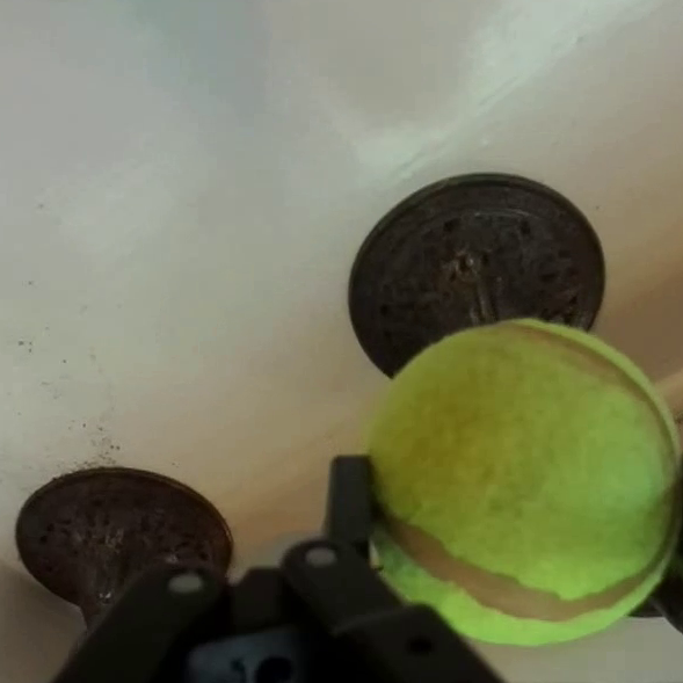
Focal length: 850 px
The real width of the green ball at column 521, row 465 is roughly 5.2 cm.
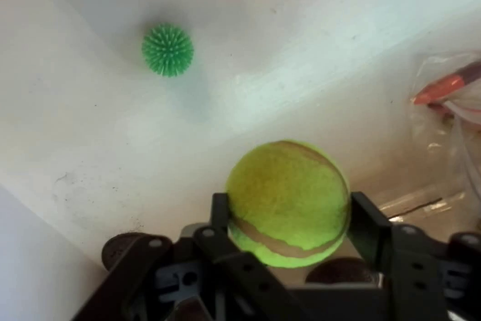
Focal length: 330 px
The real width of the spiky green ball at column 167, row 49 is roughly 3.6 cm.
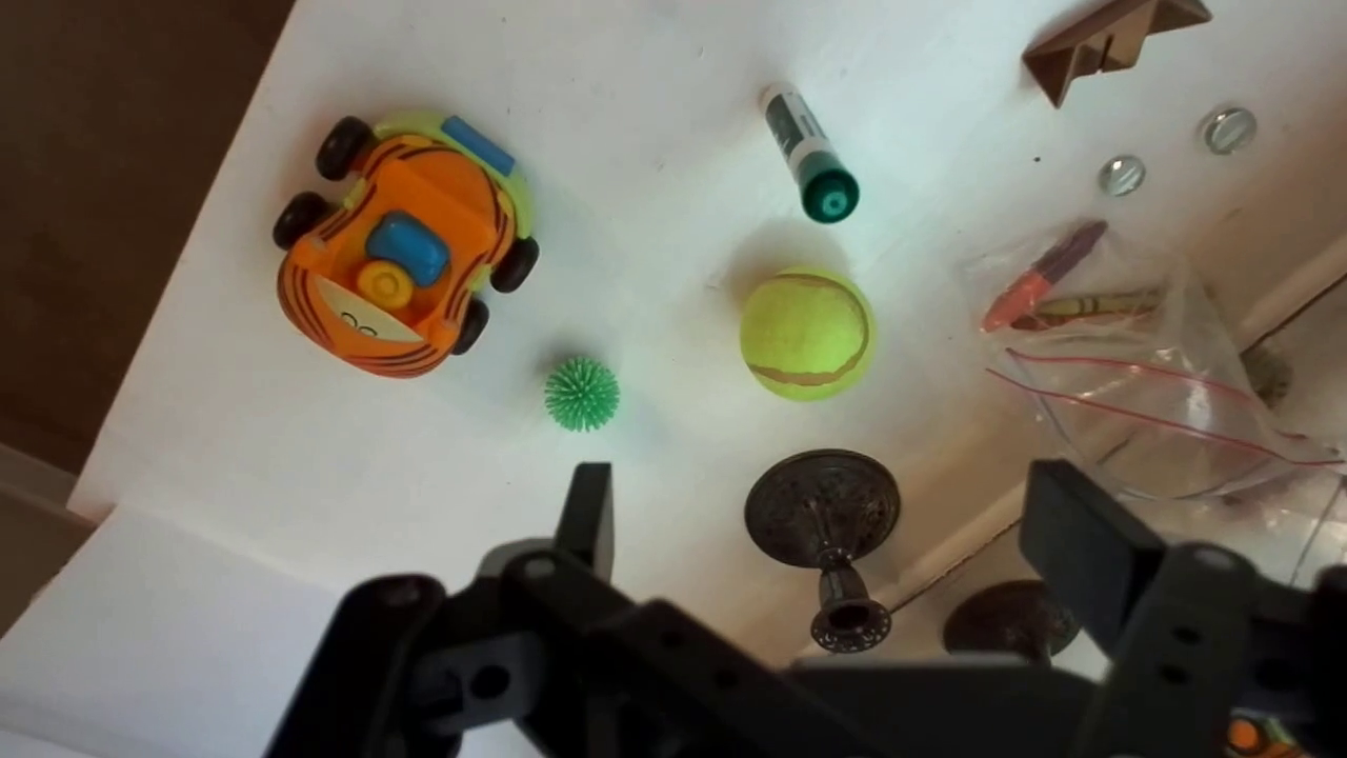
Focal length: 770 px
The real width of the yellow-green ball at column 807, row 333 is roughly 6.0 cm.
